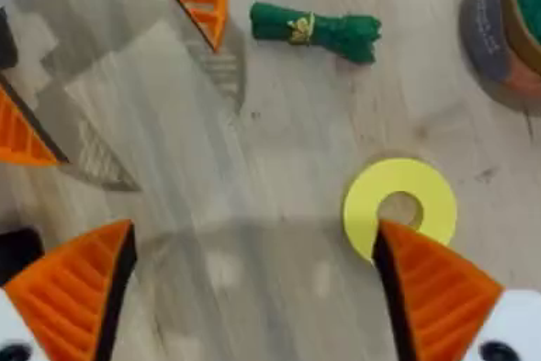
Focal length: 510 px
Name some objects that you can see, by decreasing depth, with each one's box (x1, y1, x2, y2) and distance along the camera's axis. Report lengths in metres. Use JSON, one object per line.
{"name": "yellow ring", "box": [343, 159, 457, 261], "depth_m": 0.402}
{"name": "green vegetable bundle", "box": [250, 3, 381, 63], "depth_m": 0.388}

